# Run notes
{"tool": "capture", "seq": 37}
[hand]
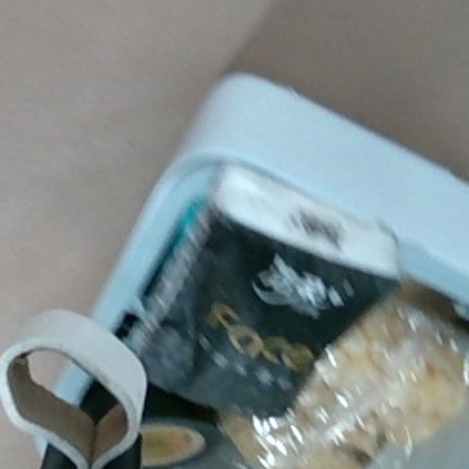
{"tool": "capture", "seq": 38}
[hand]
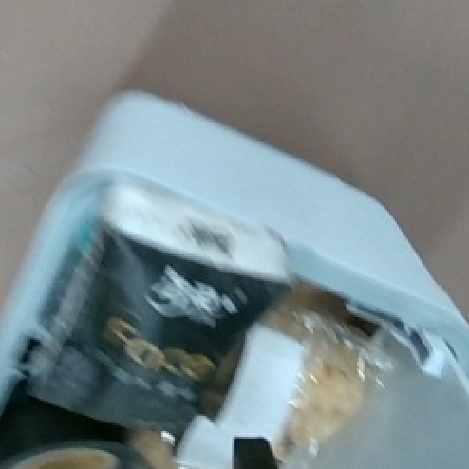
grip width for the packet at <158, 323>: 6 centimeters
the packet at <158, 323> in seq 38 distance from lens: 21 centimeters
